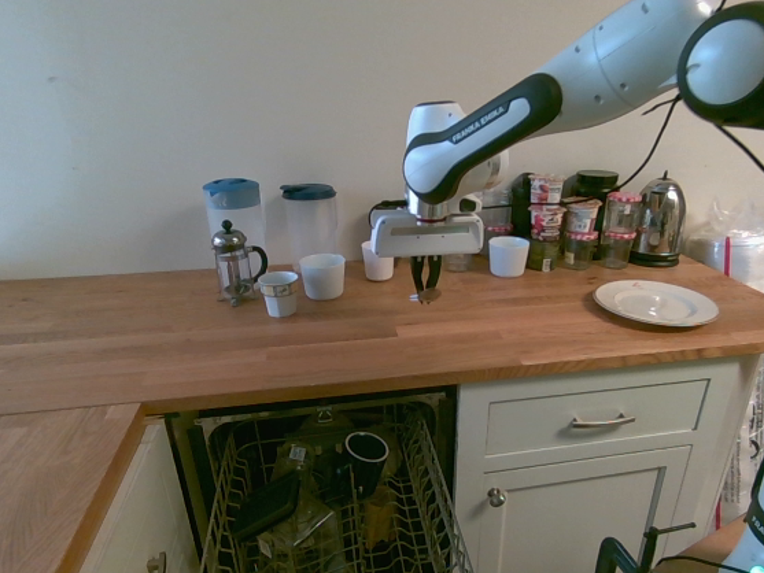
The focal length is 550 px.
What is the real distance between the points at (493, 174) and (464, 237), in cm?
16.6
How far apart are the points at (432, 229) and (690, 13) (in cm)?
50.0
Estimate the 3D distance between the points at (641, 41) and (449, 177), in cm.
27.9
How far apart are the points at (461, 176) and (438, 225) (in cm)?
20.6
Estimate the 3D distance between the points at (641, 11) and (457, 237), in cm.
46.3
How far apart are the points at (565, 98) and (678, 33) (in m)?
0.13
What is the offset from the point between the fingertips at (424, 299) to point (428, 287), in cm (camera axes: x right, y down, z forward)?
0.7, -2.2, -2.2
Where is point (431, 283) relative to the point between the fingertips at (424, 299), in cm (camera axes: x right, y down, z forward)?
1.2, -3.0, -2.5
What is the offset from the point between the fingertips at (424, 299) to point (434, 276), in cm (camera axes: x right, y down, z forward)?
1.7, -4.2, -3.0
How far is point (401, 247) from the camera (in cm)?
97.1
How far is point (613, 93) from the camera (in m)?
0.65
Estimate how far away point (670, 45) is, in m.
0.58
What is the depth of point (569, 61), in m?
0.66
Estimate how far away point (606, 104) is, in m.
0.66
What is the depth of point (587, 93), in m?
0.66
